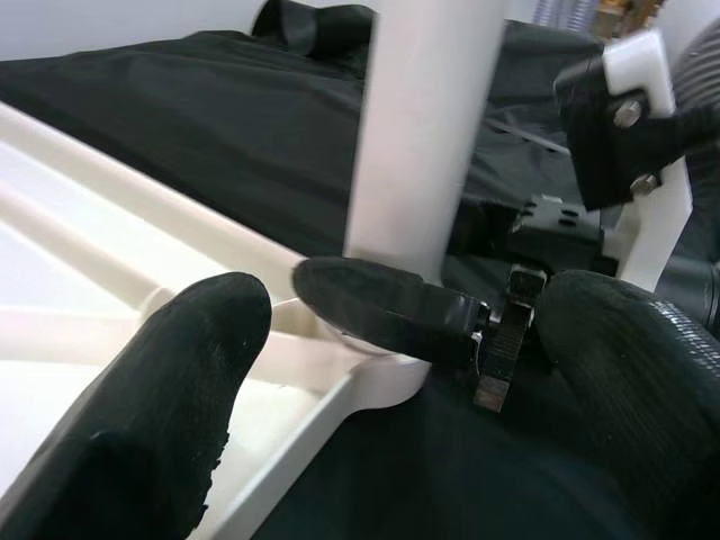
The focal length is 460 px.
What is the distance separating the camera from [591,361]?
0.078 m

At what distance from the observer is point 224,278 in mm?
90

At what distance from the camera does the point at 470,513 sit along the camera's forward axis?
15.3cm

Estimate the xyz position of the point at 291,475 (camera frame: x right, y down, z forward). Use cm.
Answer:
(-2.5, 6.7, 14.9)

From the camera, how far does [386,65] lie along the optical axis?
0.445 feet

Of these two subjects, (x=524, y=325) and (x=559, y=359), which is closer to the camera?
(x=559, y=359)

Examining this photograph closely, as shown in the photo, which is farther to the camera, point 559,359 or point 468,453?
point 468,453

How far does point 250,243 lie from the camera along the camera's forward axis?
0.681ft

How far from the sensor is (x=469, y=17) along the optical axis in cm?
12.6

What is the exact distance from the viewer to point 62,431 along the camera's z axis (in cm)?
5.7

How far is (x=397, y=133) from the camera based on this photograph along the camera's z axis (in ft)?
0.460

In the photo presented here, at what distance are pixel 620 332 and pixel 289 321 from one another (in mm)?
125

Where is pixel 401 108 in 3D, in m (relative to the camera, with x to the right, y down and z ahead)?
(0.010, -0.049, 0.137)

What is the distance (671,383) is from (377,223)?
0.104 m

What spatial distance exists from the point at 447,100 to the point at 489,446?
0.411ft

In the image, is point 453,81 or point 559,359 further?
point 453,81

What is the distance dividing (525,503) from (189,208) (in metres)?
0.198

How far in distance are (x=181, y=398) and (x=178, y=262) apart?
0.167 metres

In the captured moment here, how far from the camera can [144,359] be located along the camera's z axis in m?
0.065

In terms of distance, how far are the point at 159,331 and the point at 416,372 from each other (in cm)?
12.5

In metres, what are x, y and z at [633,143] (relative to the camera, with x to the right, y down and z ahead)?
(0.074, -0.035, 0.127)
